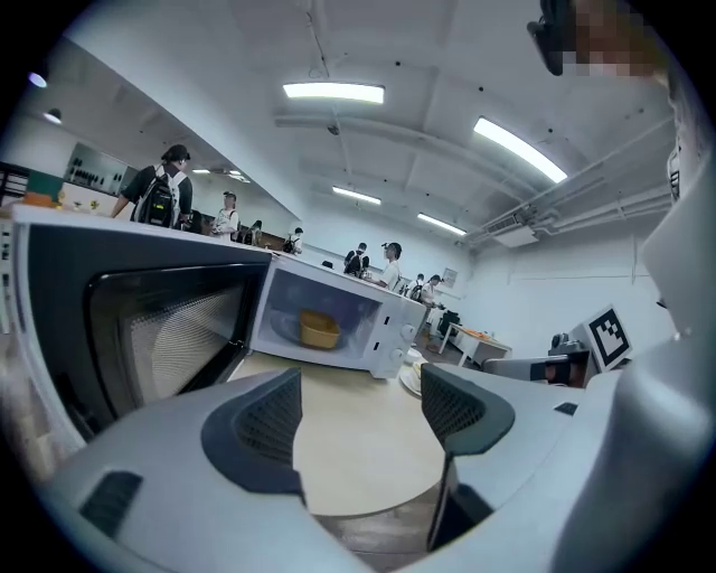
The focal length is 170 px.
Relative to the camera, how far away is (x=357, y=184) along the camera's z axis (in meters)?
4.097

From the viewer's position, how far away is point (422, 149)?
2.165m

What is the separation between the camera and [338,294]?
608 millimetres

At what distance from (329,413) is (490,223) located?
4.027 m

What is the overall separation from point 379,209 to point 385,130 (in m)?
2.477

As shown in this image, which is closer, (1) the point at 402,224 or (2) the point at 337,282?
(2) the point at 337,282

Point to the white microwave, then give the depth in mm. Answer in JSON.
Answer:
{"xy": [369, 319], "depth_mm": 475}

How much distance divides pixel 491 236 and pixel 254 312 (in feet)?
14.445

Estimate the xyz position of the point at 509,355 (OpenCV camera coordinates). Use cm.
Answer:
(267.3, 124.8, 229.2)

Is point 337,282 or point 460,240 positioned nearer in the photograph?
point 337,282

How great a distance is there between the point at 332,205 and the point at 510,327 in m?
5.498

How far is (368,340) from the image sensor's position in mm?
445

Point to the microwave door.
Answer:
[147,325]

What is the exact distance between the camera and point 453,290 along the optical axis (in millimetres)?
4663

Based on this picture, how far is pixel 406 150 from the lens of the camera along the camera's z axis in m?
2.473

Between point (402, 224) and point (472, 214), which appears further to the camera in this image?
point (402, 224)

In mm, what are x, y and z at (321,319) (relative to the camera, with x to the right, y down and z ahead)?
(-125, 113, 543)

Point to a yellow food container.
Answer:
[319, 329]

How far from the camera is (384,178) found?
11.605 ft

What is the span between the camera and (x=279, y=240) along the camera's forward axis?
462.9cm
